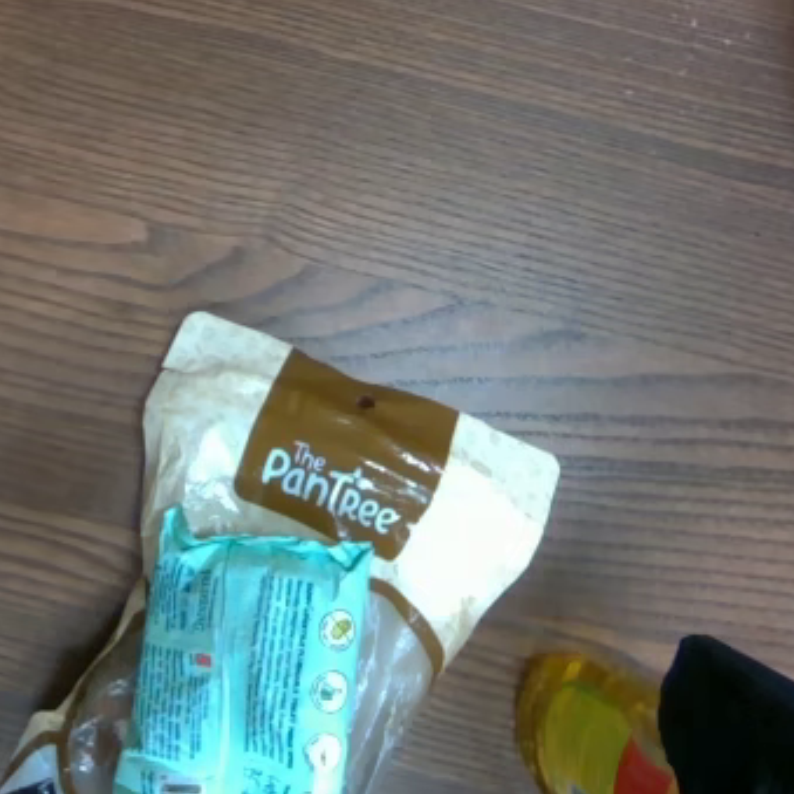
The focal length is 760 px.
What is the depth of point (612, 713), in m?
0.25
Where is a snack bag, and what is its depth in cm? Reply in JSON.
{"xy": [298, 455], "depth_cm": 27.1}
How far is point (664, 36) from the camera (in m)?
0.33
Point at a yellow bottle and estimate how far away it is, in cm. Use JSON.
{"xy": [586, 708], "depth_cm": 26.4}
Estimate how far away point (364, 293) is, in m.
0.31
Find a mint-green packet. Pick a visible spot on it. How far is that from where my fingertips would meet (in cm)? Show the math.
Where the fingertips would meet: pixel (277, 672), depth ≈ 9.5 cm
Mint-green packet: pixel (237, 743), depth ≈ 24.8 cm
Forward = object depth - fingertip depth = 24.8 - 9.5 = 15.3 cm
Right of the fingertips ≈ -1.4 cm
Down from the fingertips ≈ 7.7 cm
Distance = √(forward² + right² + down²) = √(15.3² + (-1.4)² + 7.7²) = 17.2 cm
